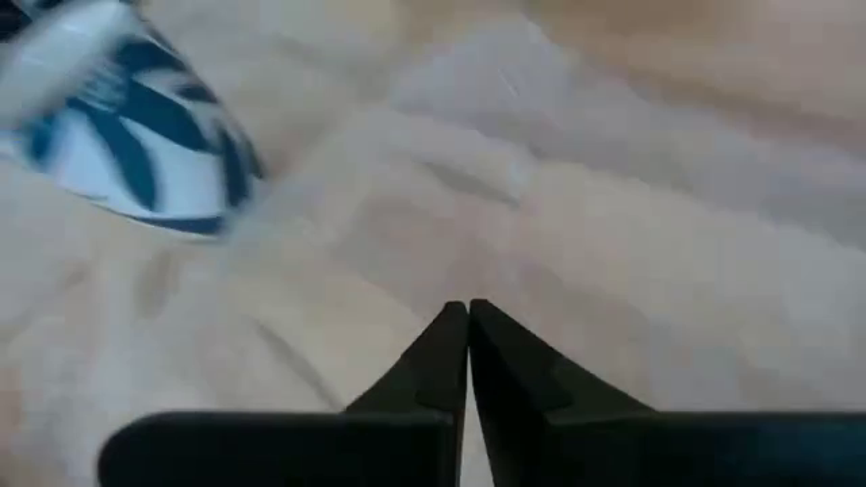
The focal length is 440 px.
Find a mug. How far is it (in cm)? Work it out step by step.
Pixel: (122, 127)
Edge pixels: (58, 183), (181, 59)
Span in pixels = √((181 - 58)² + (183 - 59)²) = 175 px
True span ≈ 7.6 cm
Depth = focal length · true span / span in pixels = 440 · 7.6 / 175 = 19.1 cm
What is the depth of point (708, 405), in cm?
14.2
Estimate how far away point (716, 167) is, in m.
0.181
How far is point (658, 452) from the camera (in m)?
0.036
